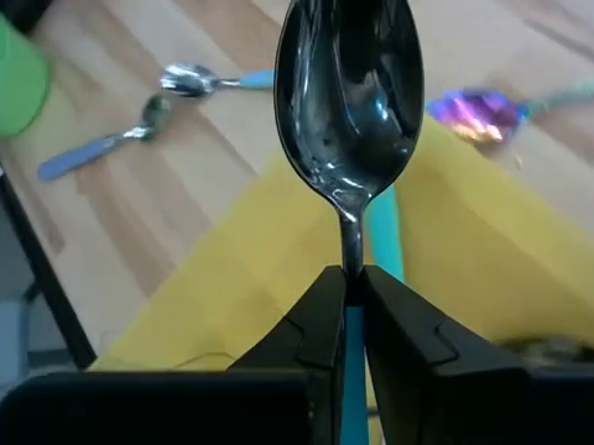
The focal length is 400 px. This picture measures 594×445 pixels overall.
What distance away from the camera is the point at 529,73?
0.214m

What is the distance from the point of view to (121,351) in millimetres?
306

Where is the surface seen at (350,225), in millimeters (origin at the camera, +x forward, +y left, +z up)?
(104, -14, -1)

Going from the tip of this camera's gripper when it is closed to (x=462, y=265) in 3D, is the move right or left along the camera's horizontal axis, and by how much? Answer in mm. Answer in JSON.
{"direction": "right", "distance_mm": 72}

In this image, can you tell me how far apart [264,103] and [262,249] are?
10.5 centimetres

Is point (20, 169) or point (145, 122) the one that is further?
point (20, 169)

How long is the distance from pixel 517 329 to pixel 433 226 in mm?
67

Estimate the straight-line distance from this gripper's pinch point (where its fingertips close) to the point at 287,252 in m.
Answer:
0.154

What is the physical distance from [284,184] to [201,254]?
0.258 ft

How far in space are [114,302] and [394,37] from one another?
29.5 cm

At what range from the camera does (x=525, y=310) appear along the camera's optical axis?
19.5 centimetres

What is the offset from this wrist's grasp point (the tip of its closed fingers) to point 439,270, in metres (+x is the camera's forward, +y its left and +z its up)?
(0.108, -0.061, -0.008)

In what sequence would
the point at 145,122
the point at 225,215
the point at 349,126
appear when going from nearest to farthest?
the point at 349,126
the point at 225,215
the point at 145,122

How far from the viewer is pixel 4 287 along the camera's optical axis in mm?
415

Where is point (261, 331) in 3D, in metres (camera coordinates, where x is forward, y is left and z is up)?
(0.258, 0.022, -0.069)

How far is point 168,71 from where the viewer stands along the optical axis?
315 millimetres

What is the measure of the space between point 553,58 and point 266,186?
0.609ft

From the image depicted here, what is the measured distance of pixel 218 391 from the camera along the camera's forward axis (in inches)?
1.43

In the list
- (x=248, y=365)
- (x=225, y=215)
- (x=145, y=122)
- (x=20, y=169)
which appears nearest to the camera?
(x=248, y=365)

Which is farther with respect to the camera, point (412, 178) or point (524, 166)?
point (412, 178)

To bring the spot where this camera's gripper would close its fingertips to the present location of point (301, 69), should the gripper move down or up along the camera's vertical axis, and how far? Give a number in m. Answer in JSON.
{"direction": "up", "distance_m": 0.055}

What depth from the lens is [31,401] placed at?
0.038 metres

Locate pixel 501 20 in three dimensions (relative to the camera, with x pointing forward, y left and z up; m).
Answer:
(0.226, -0.119, 0.118)

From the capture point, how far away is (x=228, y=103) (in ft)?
1.001

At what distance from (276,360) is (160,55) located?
0.349 meters

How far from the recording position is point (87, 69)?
390mm

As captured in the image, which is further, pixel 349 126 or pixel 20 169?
pixel 20 169
